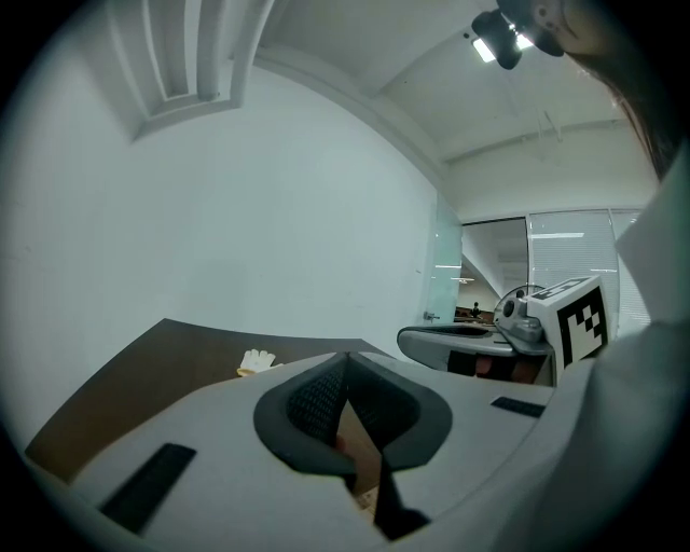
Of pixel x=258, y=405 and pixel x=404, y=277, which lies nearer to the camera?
Pixel x=258, y=405
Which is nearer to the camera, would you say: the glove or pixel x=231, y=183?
The glove
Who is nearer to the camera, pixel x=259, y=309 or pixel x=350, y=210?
Pixel x=259, y=309
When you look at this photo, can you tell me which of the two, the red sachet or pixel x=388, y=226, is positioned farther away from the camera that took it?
Not in frame
